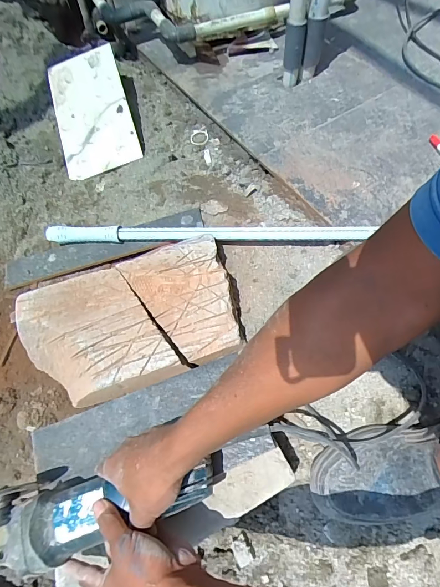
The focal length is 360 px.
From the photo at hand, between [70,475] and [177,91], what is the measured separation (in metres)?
0.872

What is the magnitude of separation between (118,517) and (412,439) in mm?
364

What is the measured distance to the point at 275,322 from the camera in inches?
12.08

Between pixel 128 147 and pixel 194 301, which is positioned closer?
pixel 194 301

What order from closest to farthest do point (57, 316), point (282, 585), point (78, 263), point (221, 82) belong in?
point (282, 585) < point (57, 316) < point (78, 263) < point (221, 82)

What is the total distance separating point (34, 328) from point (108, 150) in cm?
43.6

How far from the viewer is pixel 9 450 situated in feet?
1.874

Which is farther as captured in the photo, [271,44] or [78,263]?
[271,44]

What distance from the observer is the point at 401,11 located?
3.048 ft

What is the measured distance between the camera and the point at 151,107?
89.9 cm

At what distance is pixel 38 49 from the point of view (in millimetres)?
899

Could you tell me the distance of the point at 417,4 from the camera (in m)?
0.943

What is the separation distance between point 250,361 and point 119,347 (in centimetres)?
28.6

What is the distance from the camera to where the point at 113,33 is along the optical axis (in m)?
1.140

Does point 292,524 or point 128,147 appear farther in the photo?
point 128,147

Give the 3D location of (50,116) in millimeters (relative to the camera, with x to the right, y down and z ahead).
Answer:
(-417, -435, 887)

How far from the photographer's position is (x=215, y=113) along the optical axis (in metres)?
0.816

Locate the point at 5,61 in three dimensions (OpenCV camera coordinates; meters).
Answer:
(-0.532, -0.575, 0.897)

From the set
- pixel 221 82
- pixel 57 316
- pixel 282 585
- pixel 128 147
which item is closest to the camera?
pixel 282 585

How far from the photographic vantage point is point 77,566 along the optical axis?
1.224 feet

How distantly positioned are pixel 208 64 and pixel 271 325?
869 mm

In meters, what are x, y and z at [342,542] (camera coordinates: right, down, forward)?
(0.155, 0.316, 0.458)

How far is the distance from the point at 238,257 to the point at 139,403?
12.32 inches
